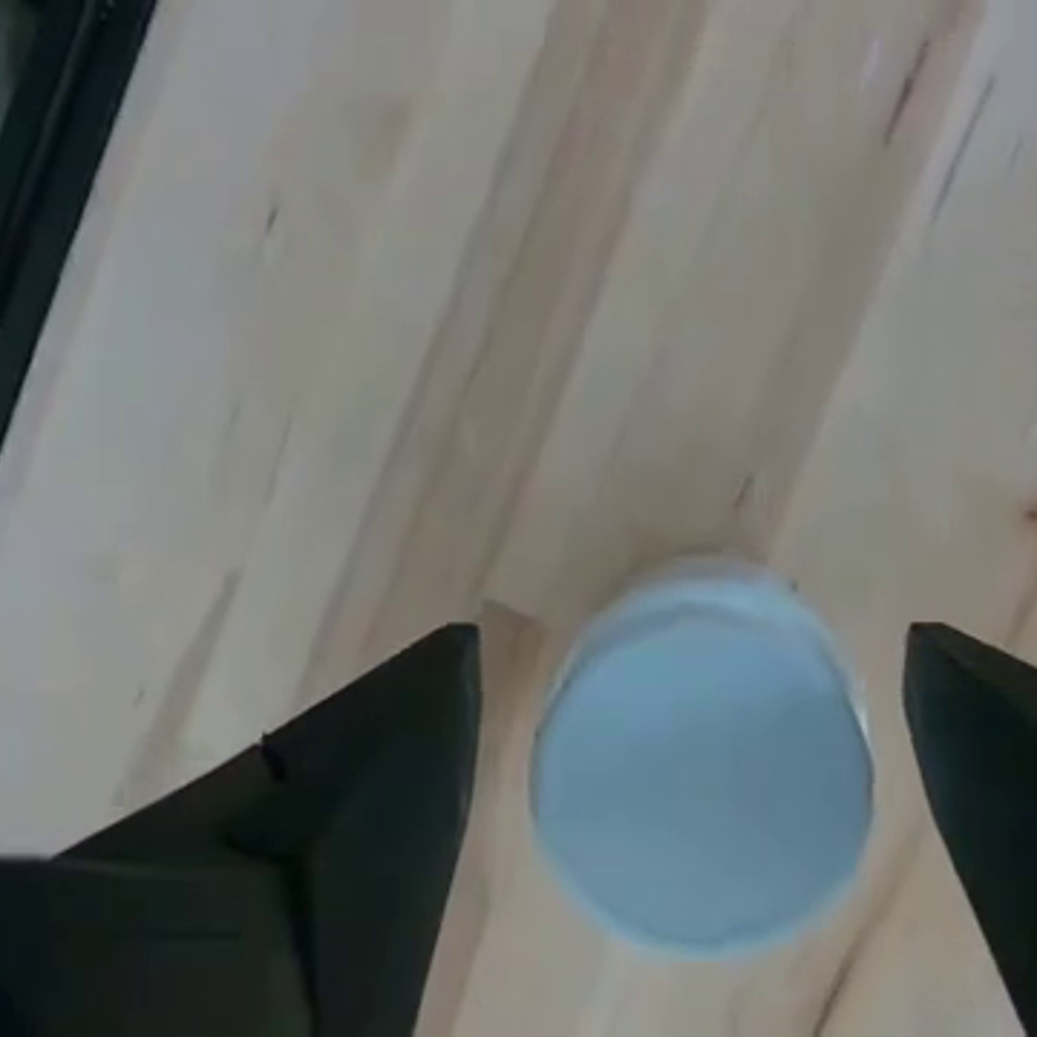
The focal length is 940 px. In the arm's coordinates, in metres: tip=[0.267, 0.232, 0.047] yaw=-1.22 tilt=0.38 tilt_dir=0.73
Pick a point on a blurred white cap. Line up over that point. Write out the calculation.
Blurred white cap: at (701, 790)
Spot straight below the gripper: (713, 675)
Error right in the image ≈ -0.001 m
Error up in the image ≈ -0.010 m
Image right, in the arm's axes = (cos(yaw), sin(yaw)) = (cos(-1.22), sin(-1.22)) = (0.344, -0.939)
Image up, in the arm's axes = (-sin(yaw), cos(yaw)) = (0.939, 0.344)
Move = error right × image right + error up × image up = -0.001 × (0.344, -0.939) + (-0.010) × (0.939, 0.344) = (-0.010, -0.003) m
Goal = tip + move = (0.267, 0.232) + (-0.010, -0.003) = (0.257, 0.229) m
Length of the move = √((-0.010)² + (-0.003)²) = 0.010 m
Lined up before the move (within 0.02 m)? 0.010 < 0.02, so yes
